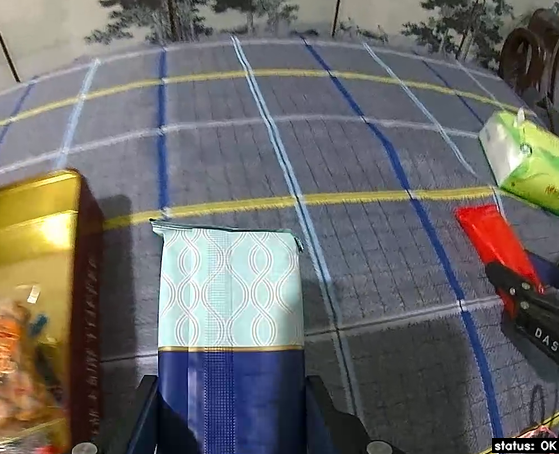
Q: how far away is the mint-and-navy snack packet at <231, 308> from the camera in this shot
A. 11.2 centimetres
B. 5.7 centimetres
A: A. 11.2 centimetres
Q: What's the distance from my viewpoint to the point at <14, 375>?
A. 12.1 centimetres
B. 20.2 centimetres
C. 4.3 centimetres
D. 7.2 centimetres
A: A. 12.1 centimetres
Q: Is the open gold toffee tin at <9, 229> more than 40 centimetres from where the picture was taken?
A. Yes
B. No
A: B. No
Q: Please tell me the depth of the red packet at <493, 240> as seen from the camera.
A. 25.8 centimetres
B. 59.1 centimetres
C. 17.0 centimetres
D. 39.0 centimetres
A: A. 25.8 centimetres
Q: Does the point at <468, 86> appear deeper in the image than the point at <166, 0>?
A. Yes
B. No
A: B. No
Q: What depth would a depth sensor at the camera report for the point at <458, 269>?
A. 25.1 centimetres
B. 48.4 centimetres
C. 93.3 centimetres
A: A. 25.1 centimetres
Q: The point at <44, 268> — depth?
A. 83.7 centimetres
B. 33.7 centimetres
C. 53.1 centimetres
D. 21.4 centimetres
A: D. 21.4 centimetres
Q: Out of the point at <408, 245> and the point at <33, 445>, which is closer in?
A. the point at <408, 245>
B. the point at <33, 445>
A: B. the point at <33, 445>
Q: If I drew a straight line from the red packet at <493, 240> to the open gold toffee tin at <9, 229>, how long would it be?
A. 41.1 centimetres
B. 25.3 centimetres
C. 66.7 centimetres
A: A. 41.1 centimetres
